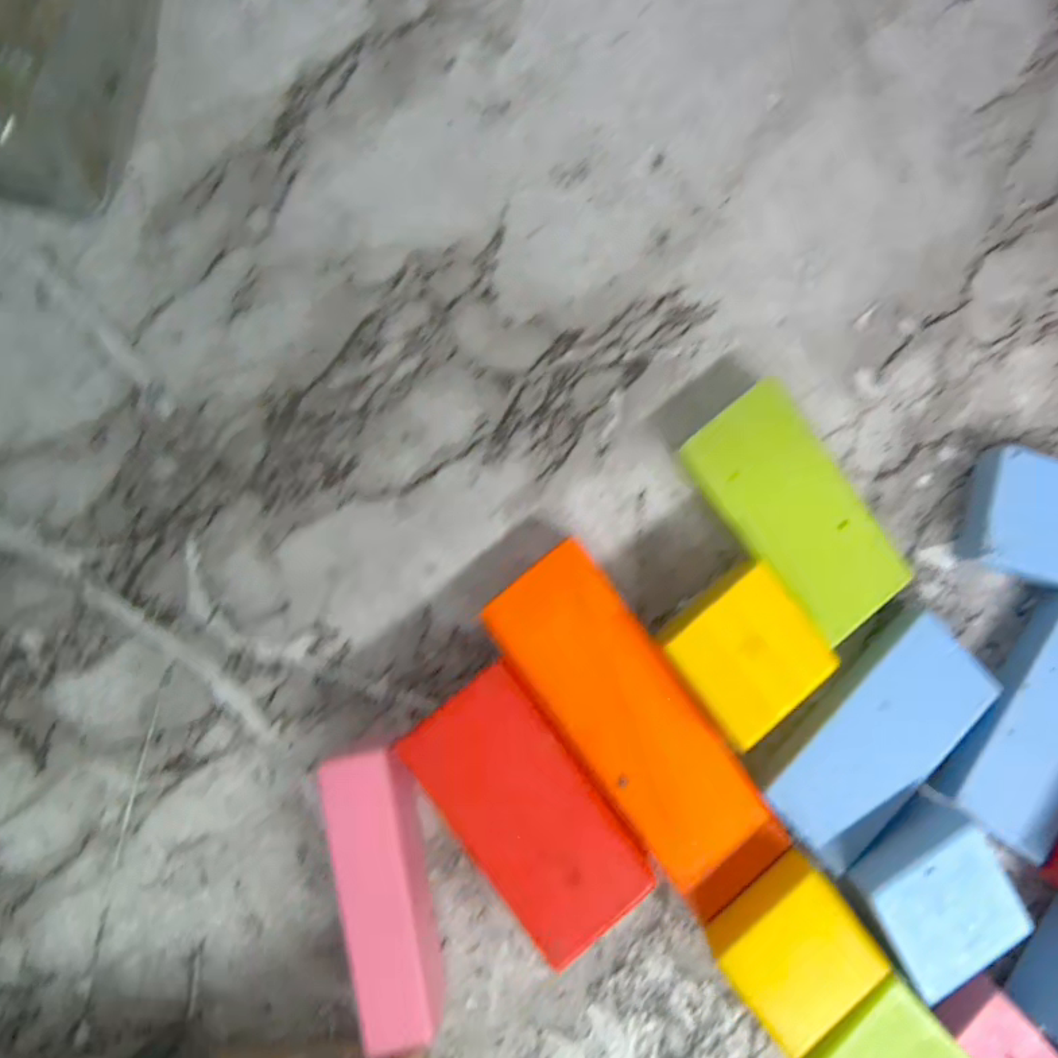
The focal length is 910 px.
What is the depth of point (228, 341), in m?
0.215
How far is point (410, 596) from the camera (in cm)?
21.9
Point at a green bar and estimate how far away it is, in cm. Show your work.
Location: (755, 461)
Endpoints: (722, 412), (873, 612)
Span in the image = sqrt((873 - 722)**2 + (612 - 412)**2) = 251 px
Actual span ~ 5.8 cm
Distance from the camera = focal length * actual span / span in the image = 910 * 5.8 / 251 = 21.0 cm
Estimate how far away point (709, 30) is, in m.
0.231
